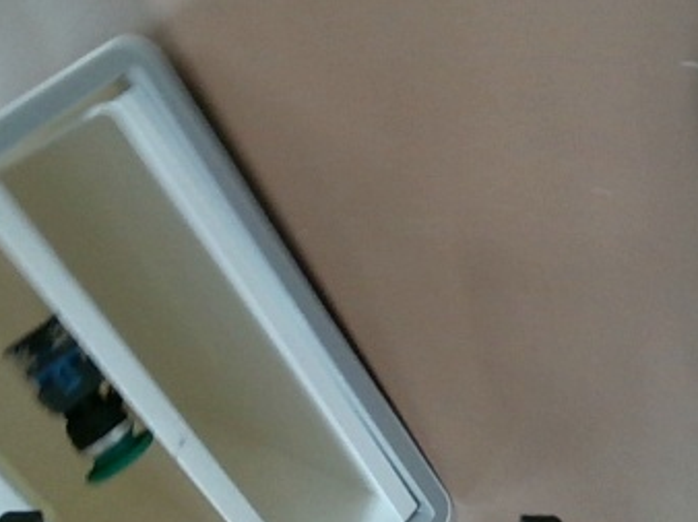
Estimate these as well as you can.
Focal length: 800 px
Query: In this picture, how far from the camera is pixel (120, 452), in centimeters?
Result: 37.2 centimeters
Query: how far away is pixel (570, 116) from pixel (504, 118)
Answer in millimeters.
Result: 22 millimeters
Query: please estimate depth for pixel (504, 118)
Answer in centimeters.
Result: 22.2 centimeters
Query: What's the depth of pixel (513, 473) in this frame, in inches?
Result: 13.7 inches
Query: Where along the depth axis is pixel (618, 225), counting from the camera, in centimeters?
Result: 21.7 centimeters
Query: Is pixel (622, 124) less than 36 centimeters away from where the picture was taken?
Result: yep
